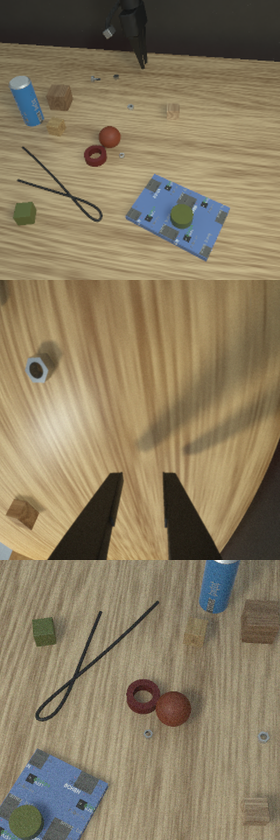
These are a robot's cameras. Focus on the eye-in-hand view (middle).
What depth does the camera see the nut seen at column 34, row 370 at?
4.2 in.

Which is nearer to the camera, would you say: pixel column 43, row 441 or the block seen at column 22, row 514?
Pixel column 43, row 441.

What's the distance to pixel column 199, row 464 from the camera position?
5.4 in.

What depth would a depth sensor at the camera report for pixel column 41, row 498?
8.4 in.

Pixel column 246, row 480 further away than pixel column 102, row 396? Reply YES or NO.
YES.

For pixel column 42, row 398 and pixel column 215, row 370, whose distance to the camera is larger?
Pixel column 42, row 398.

